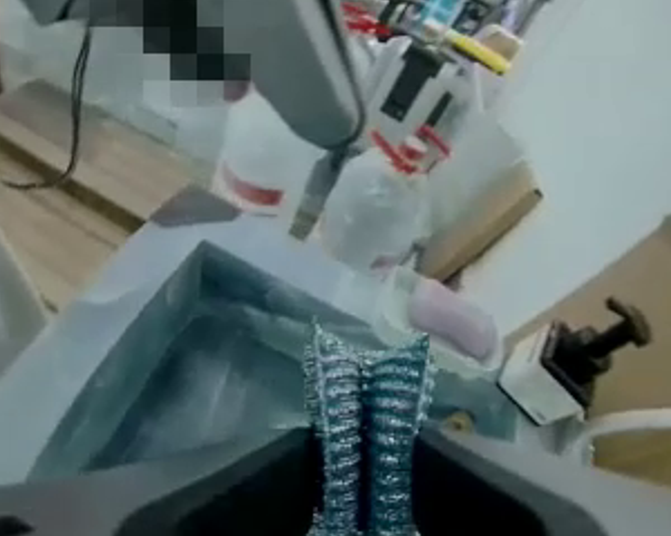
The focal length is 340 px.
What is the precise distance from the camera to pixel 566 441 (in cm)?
26.1

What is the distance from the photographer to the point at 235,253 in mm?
294

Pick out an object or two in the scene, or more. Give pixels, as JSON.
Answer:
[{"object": "scrubber", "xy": [363, 425]}]

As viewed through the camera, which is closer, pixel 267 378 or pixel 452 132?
pixel 267 378

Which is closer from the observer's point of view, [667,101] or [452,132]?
[667,101]

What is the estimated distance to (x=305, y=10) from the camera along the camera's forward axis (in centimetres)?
9.2

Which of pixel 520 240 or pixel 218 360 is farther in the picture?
pixel 520 240

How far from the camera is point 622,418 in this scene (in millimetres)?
224

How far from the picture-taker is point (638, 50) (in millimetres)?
530

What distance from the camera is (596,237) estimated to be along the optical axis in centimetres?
48.6

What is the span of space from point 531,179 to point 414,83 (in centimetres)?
49.7

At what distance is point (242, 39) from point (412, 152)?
703mm

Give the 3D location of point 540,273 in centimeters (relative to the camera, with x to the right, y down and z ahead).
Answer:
(41.1, 1.1, 60.4)

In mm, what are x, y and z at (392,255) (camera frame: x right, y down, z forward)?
(150, -33, 879)

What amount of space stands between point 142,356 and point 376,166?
64.0 centimetres

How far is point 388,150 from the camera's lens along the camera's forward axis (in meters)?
0.71

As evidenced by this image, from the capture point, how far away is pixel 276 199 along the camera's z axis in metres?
0.90

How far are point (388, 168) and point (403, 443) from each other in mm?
714
